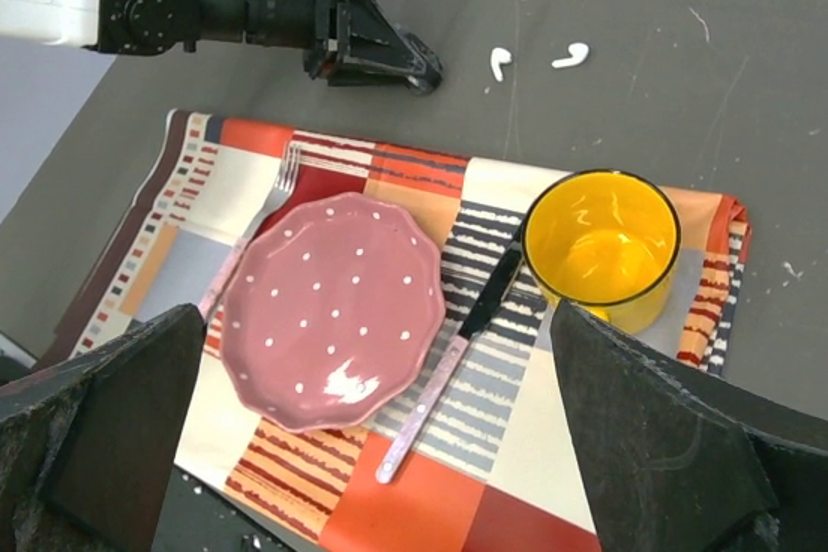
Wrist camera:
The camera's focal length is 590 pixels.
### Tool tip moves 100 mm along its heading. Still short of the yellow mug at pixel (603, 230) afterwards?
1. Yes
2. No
1

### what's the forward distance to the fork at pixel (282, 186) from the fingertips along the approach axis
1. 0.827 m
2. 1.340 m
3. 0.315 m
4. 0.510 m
3

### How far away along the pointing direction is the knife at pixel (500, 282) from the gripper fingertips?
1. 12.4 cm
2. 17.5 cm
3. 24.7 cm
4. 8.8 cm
2

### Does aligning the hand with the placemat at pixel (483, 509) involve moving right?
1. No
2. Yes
2

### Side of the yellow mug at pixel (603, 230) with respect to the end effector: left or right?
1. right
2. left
1

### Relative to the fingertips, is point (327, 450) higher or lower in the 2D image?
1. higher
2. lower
2

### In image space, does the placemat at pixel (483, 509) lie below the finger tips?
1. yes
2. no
1

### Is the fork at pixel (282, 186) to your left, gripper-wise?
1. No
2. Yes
2

